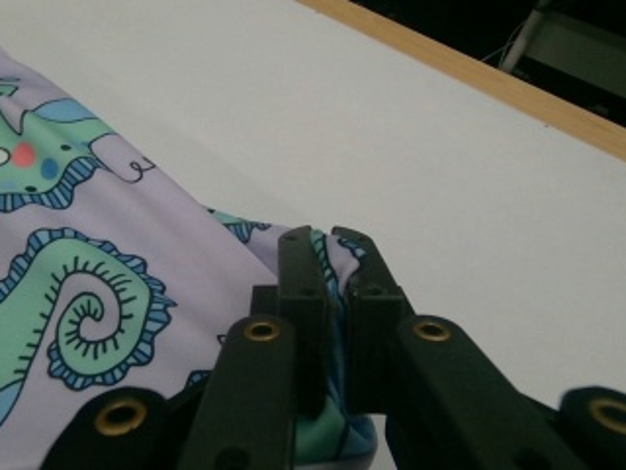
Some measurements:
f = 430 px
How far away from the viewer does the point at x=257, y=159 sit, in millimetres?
221
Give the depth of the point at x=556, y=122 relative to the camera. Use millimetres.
351
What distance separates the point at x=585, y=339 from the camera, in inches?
7.4
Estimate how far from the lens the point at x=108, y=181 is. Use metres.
0.156
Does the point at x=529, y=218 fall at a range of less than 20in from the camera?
Yes.
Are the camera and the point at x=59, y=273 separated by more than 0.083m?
Yes.
